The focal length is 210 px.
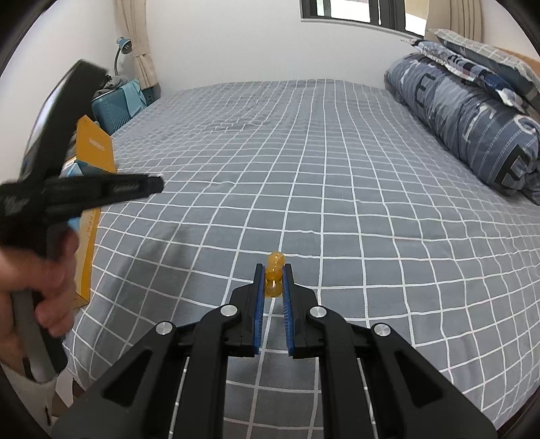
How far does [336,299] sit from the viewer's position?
0.194 m

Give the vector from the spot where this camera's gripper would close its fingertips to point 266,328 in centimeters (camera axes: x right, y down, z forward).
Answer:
(-0.9, 6.5, 4.7)

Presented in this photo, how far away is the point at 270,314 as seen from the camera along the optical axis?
0.187 metres

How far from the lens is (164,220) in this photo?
28.9 cm

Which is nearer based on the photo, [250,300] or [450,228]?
[250,300]

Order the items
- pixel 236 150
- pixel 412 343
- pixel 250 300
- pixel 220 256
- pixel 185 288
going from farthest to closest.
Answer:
1. pixel 236 150
2. pixel 220 256
3. pixel 185 288
4. pixel 412 343
5. pixel 250 300

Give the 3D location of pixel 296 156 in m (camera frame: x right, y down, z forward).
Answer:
(0.043, -0.132, 0.420)

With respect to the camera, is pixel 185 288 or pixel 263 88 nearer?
pixel 185 288

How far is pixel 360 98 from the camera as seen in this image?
0.765m

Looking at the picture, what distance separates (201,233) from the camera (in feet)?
0.873

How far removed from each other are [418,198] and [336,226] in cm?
17.6

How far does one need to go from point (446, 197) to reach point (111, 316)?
0.556m

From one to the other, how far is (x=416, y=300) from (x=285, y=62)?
3.899 feet

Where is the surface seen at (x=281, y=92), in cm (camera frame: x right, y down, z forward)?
(3.0, -60.7, 85.7)

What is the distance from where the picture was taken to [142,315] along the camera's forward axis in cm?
18.1

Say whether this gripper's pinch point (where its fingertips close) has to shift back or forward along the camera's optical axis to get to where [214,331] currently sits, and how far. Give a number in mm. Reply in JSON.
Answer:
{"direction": "back", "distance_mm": 67}

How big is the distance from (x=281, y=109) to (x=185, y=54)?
0.841 metres

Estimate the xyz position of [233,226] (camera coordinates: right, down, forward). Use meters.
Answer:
(-0.055, 0.008, 0.272)

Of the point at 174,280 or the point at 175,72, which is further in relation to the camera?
the point at 175,72

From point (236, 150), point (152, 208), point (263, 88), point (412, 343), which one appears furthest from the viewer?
point (263, 88)

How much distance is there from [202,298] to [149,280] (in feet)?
0.261

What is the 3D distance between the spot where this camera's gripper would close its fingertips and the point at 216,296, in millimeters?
106

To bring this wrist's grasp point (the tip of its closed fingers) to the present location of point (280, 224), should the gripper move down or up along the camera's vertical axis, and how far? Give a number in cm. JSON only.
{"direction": "up", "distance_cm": 3.1}

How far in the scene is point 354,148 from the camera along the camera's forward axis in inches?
18.04

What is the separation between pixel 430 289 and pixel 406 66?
985 millimetres

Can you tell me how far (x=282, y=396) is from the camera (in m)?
0.125

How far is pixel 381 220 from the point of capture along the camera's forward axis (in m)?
0.267
